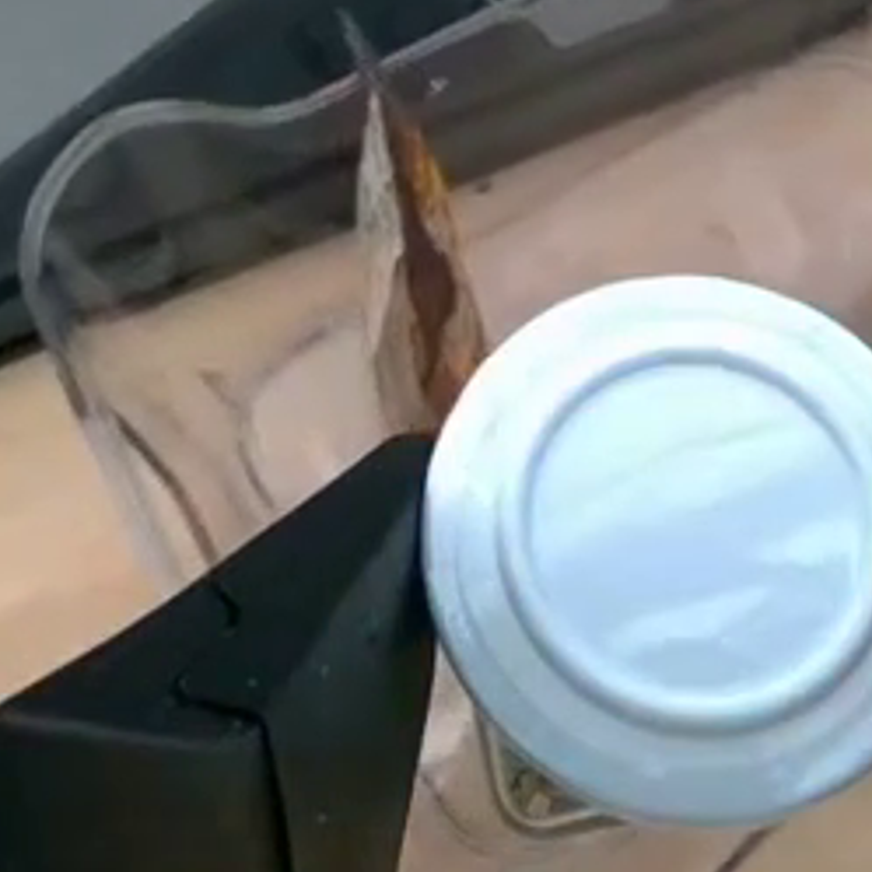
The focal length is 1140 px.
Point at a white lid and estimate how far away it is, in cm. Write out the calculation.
Location: (698, 548)
Endpoints: (693, 278), (693, 824)
Size in the image = 824 − 278 = 546 px
Real size ≈ 4.4 cm
Depth = focal length × real size ÷ size in the image = 1140 × 4.4 ÷ 546 = 9.2 cm
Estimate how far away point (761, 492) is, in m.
0.092
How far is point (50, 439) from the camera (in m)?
0.289
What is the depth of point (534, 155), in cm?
33.2
